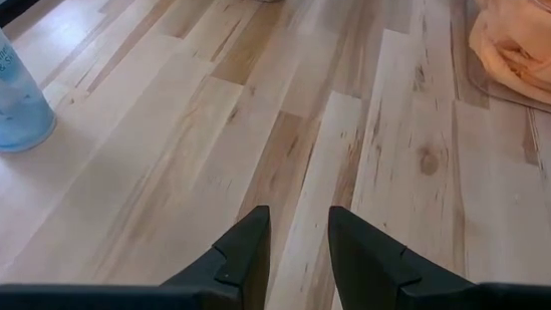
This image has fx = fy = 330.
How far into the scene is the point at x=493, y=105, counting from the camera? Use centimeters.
Approximately 37.1cm.

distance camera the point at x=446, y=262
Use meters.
It's roughly 0.257m from the lens.

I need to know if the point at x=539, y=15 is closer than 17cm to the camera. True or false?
false

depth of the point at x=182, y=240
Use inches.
The depth is 9.6in.

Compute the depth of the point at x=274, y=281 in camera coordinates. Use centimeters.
Roughly 23.5cm from the viewpoint.

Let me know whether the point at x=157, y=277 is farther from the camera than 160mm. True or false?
true

